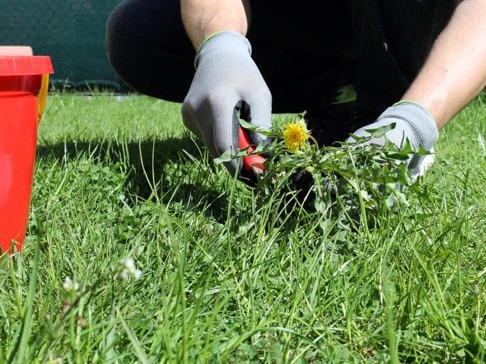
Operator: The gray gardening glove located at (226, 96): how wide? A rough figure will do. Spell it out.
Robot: ten centimetres
